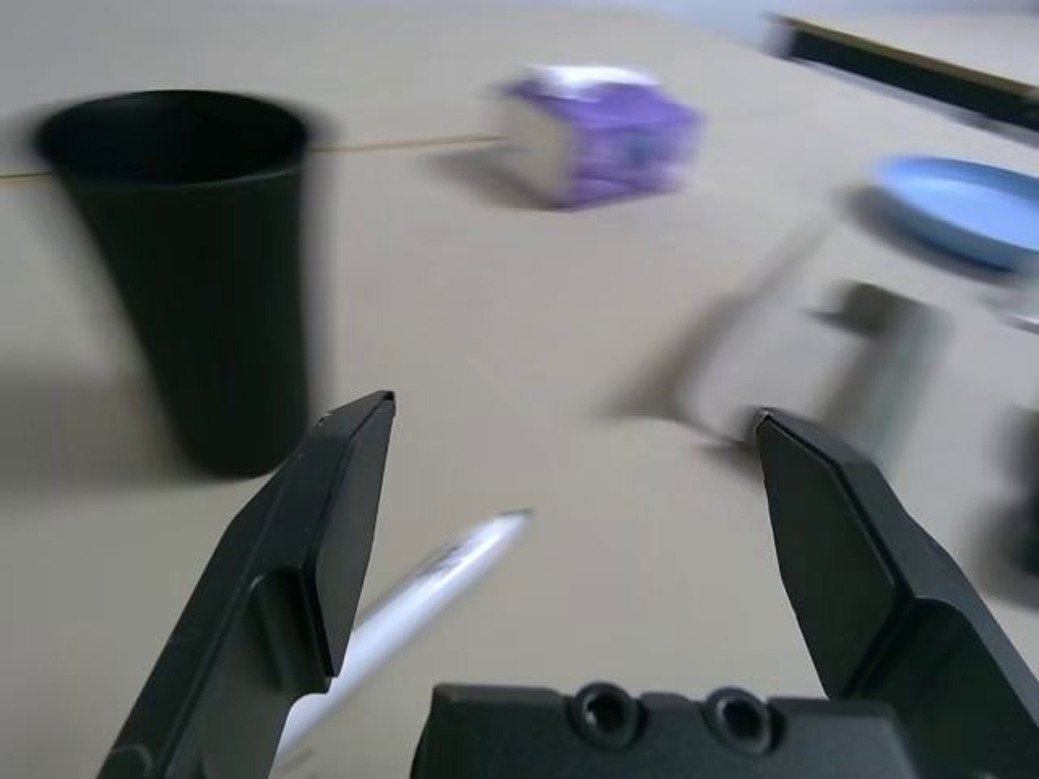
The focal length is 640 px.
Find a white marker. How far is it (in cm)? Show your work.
Position in the image: (471, 555)
Opposite edges: (377, 605), (408, 639)
Size in the image = √((408 − 377)² + (639 − 605)²) = 46 px
Real size ≈ 1.4 cm
Depth = focal length × real size ÷ size in the image = 640 × 1.4 ÷ 46 = 19.5 cm
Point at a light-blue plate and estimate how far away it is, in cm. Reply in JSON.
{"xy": [971, 210], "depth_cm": 51.9}
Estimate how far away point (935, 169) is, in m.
0.552
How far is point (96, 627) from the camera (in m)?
0.193
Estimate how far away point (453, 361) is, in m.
0.310
